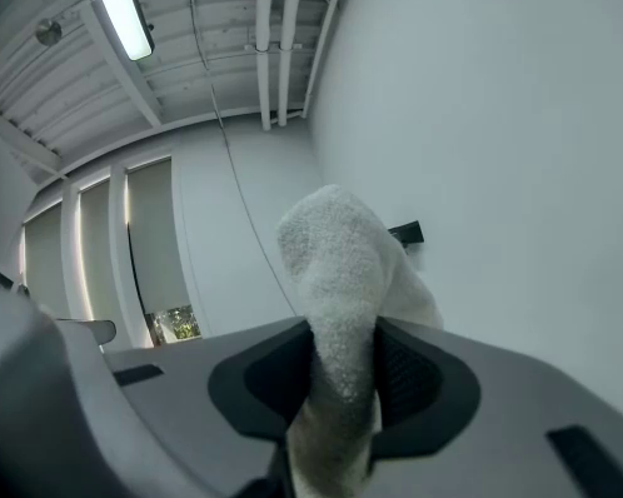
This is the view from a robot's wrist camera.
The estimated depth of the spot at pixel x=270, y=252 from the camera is 1.80m.
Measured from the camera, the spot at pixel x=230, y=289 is 1.75m away.
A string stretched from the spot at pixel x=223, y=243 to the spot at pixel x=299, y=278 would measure 1.85m.
